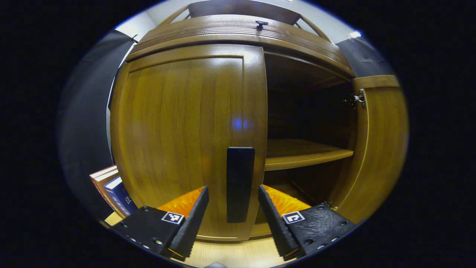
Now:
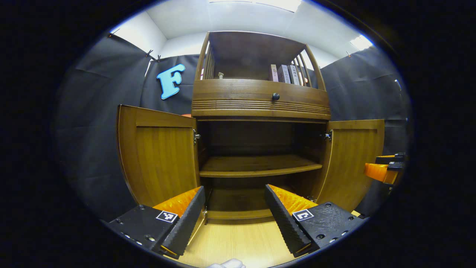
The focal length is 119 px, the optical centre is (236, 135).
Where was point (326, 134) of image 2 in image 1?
[356, 97]
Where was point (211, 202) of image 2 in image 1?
hidden
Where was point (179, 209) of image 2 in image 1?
on the gripper
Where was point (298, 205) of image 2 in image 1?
on the gripper
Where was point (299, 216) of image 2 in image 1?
on the gripper
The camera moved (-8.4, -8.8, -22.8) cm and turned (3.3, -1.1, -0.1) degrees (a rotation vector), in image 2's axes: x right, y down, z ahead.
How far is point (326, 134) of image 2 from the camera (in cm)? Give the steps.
Same point in image 1: (356, 97)
Lens distortion: too large to triangulate
Depth by eye ≈ 38.7 cm
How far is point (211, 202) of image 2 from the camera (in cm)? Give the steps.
Same point in image 1: hidden, so can't triangulate
Depth by eye ≈ 55.2 cm
